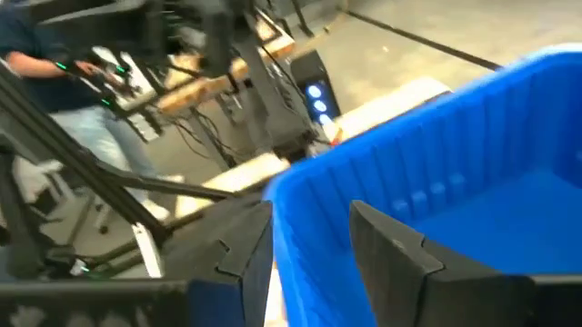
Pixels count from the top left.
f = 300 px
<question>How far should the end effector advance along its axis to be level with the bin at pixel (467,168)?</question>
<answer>~0.322 metres</answer>
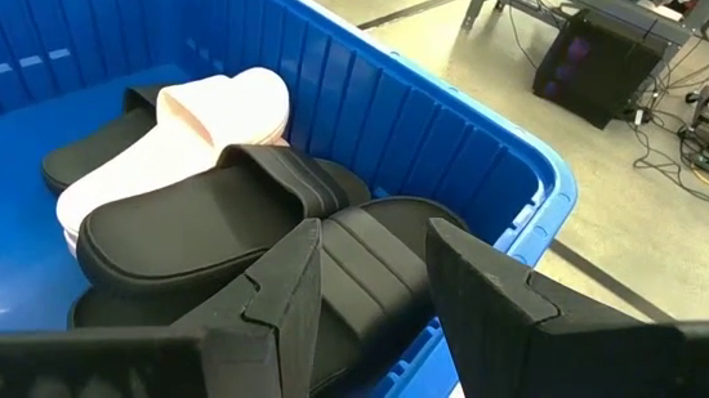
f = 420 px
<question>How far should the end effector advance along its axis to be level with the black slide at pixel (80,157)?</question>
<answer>~0.305 metres</answer>
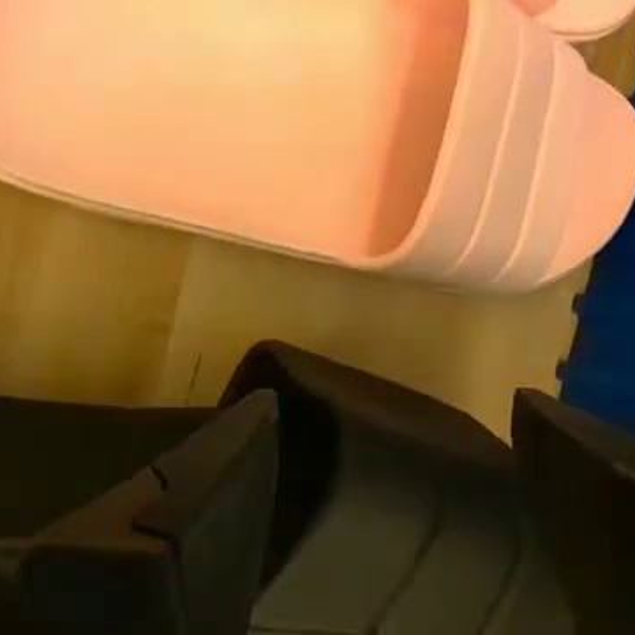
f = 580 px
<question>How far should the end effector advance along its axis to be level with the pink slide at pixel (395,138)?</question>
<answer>~0.104 metres</answer>
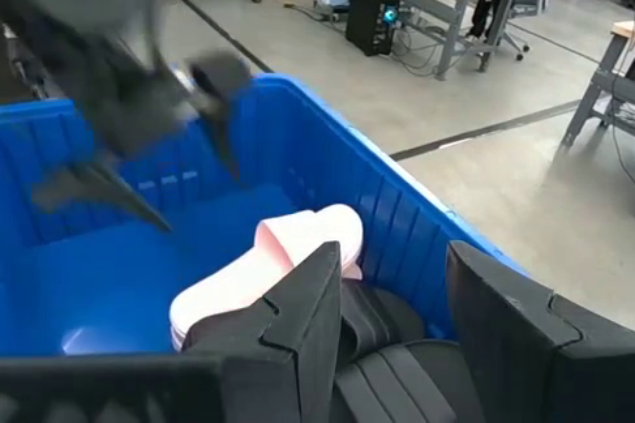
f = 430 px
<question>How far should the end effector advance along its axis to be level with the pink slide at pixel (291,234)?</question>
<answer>~0.349 metres</answer>
